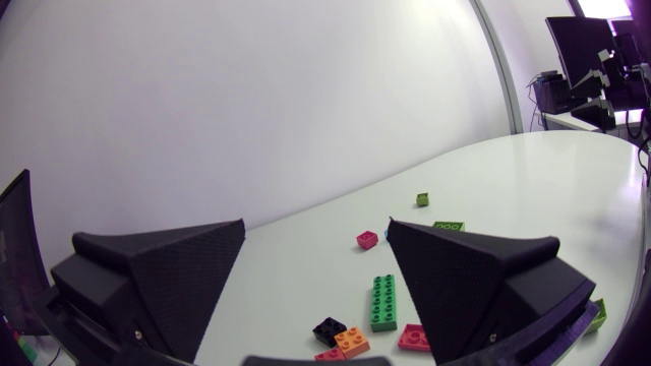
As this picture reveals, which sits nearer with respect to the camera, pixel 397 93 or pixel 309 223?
pixel 309 223

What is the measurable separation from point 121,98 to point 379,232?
97.0cm

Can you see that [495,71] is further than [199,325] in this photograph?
Yes

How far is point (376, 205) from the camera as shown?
63.2cm

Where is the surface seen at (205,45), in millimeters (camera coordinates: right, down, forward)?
(-389, -430, 679)

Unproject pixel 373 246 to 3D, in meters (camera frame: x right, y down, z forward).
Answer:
(0.119, 0.163, 0.435)

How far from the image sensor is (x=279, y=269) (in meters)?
0.456

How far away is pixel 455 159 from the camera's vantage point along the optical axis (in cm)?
77.5

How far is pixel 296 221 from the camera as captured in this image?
28.19 inches

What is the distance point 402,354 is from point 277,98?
0.762 m

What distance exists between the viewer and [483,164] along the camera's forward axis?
0.612 m

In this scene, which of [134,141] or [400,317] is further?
[134,141]

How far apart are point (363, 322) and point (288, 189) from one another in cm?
58.2

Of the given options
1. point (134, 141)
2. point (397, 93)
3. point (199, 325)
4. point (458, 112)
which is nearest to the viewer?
point (199, 325)

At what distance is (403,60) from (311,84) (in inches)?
16.63

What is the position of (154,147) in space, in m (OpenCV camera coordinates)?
(-0.568, -0.063, 0.673)

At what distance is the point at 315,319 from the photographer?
0.281 m

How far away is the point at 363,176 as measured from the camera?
85.5cm

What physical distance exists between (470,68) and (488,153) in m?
0.546

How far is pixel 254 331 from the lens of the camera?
0.278 m

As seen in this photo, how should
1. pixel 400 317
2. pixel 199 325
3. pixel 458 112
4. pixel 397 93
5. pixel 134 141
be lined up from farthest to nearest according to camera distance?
pixel 458 112 → pixel 397 93 → pixel 134 141 → pixel 400 317 → pixel 199 325

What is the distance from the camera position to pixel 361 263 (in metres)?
0.392

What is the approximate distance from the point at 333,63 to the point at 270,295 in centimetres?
75.7
